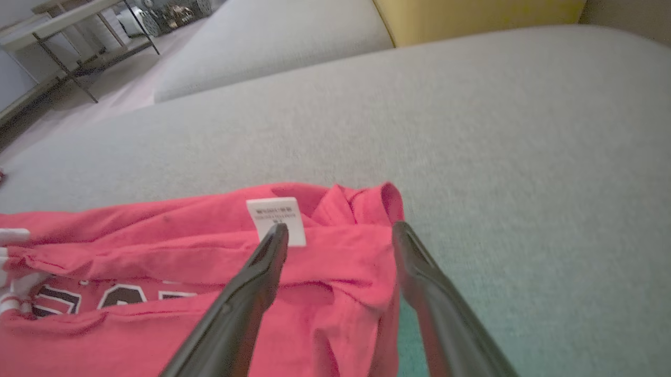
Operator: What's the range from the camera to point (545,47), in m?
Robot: 0.304
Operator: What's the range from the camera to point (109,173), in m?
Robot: 0.287
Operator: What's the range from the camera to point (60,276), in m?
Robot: 0.194
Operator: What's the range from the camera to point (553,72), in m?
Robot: 0.260
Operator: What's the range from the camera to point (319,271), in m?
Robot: 0.140
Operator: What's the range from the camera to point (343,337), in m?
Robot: 0.118
